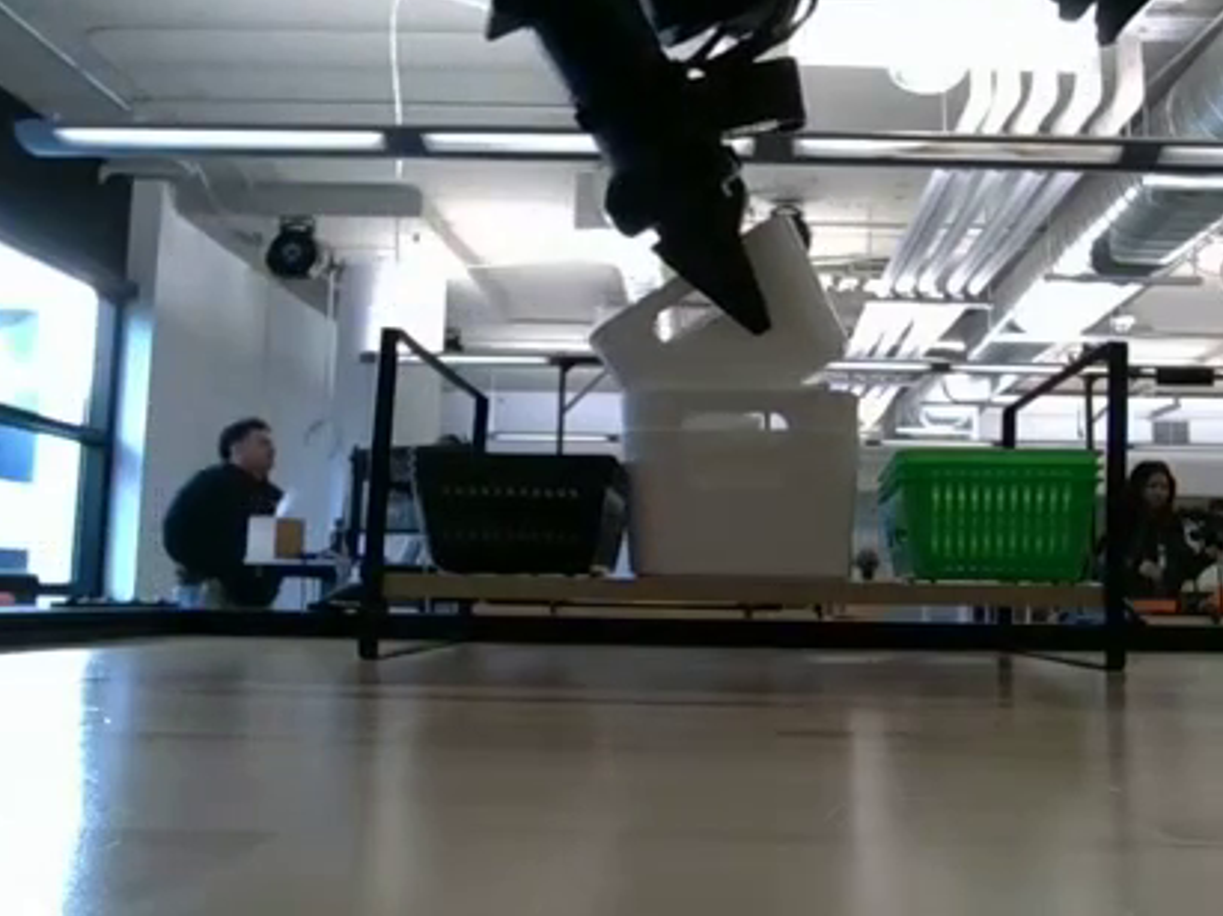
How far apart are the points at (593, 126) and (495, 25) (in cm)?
6.9
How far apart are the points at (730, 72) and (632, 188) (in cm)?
10.1
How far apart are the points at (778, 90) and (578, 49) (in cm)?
10.4
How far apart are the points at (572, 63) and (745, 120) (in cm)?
9.3
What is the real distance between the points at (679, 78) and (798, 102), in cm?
6.2
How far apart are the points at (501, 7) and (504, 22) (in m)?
0.017
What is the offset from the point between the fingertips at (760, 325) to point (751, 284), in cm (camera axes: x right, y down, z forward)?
-0.5, -2.0, -1.6
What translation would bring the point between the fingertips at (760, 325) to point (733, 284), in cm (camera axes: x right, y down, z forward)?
-1.5, -2.0, -1.7
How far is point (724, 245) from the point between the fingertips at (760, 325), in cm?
5.0
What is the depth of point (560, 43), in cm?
49.7
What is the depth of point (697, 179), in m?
0.444
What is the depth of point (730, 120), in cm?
50.2
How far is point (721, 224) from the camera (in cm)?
51.8
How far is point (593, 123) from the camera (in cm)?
50.5
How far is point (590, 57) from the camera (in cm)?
49.4
